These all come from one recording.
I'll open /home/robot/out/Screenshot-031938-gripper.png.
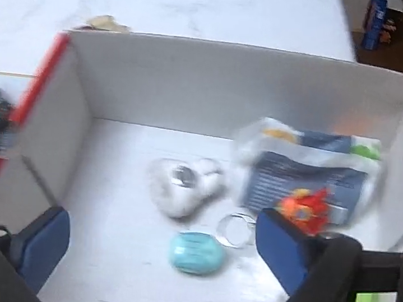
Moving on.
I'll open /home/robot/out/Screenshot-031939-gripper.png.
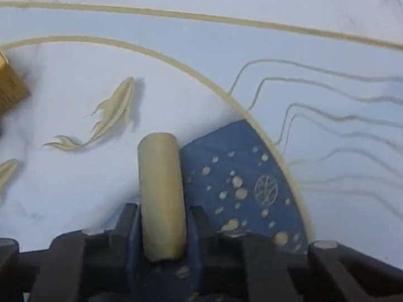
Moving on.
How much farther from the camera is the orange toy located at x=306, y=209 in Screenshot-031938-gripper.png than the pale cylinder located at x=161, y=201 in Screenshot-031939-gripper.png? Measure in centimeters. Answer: 15
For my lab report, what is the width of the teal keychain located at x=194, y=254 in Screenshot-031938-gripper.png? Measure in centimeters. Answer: 4
